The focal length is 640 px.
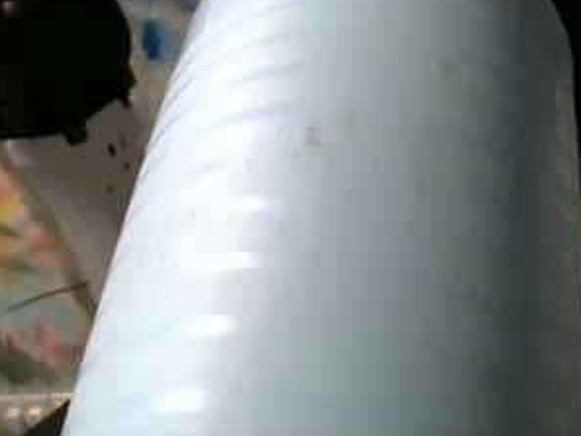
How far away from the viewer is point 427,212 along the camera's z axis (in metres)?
0.073

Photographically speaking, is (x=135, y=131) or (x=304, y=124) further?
(x=135, y=131)

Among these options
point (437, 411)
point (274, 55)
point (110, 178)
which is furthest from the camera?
point (110, 178)

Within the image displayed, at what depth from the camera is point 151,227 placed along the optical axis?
83 millimetres

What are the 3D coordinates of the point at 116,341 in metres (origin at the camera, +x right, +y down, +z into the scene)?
(-0.021, 0.015, 0.076)

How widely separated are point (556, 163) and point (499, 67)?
0.015 metres

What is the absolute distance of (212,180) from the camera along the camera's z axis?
0.265ft

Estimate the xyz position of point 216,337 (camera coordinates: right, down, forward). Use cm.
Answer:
(-0.8, 1.3, 6.8)

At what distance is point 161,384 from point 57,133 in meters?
0.295

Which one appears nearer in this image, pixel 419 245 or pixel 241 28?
pixel 419 245

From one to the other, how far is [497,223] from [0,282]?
1.389 metres

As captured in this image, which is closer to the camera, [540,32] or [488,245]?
[488,245]

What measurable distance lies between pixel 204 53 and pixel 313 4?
0.019m

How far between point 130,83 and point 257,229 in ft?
1.030

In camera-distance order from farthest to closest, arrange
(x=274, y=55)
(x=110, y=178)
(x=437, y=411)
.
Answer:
(x=110, y=178)
(x=274, y=55)
(x=437, y=411)

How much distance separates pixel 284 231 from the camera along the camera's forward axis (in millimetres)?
73

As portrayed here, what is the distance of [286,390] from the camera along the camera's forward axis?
0.207 feet

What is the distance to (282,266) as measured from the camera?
71mm

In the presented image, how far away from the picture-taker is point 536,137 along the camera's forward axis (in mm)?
85

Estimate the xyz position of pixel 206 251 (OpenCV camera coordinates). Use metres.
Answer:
(-0.010, 0.004, 0.075)

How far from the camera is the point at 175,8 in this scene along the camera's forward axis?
0.935m

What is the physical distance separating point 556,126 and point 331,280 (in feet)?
0.146

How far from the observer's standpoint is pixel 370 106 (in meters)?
0.079
